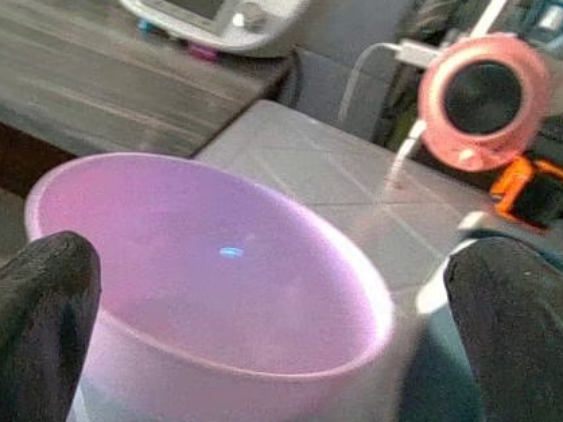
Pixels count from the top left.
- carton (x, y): Not in the image
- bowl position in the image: (221, 304)
